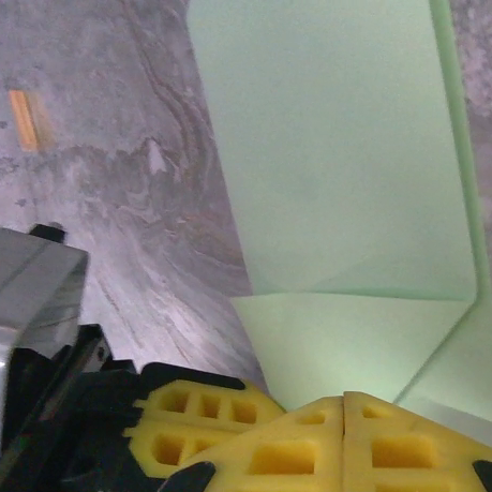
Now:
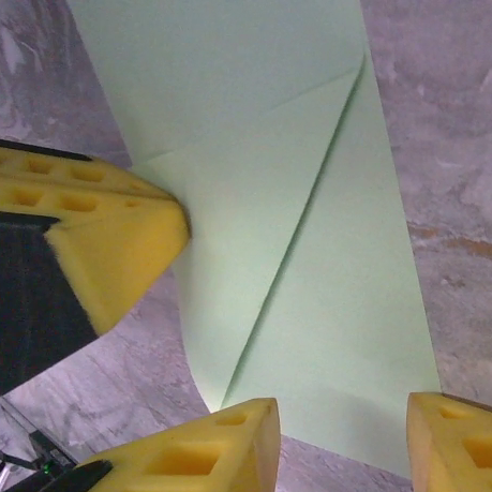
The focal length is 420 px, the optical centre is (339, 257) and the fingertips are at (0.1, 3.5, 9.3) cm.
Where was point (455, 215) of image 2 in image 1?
out of view
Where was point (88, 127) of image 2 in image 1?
[213, 238]
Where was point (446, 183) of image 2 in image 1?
out of view
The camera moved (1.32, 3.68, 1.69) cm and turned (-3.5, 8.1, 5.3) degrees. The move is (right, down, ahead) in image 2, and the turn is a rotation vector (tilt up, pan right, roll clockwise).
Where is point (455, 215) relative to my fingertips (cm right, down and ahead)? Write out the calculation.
Match in image 1: out of view, so can't triangulate
Estimated depth ≈ 7.7 cm
Right of the camera = (x - centre x) * depth / focal length = (455 - 339) * 7.7 / 420 = 2.1 cm
Down from the camera = (y - centre y) * depth / focal length = (215 - 257) * 7.7 / 420 = -0.8 cm
Offset = (right, down, depth) - fingertips = (2.1, -0.8, 7.7) - (0.1, 3.5, 9.3) = (2.0, -4.3, -1.6) cm
Between the fingers? no
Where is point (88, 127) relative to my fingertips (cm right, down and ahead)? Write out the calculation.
Match in image 1: (213, 238)
Lens distortion: small
With the camera's turn undone = (213, 238) rotated by (3.5, -8.1, -5.3) degrees = (142, 226)
Shift in y = 226 - 127 = 99 px
Pixels from centre = 226 - 257 = -31 px
Depth = (focal length * move down - pixels from centre * move ahead) / shift = (420 * 3.68 - (-31) * 1.69) / 99 = (1545.6 - (-52.39)) / 99 = 1597.99 / 99 = 16.1 cm
Right of the camera = (x - centre x) * depth / focal length = (88 - 339) * 16.1 / 420 = -9.6 cm
Down from the camera = (y - centre y) * depth / focal length = (127 - 257) * 16.1 / 420 = -5.0 cm
Offset = (right, down, depth) - fingertips = (-9.6, -5.0, 16.1) - (0.1, 3.5, 9.3) = (-9.7, -8.5, 6.8) cm
Between the fingers? no
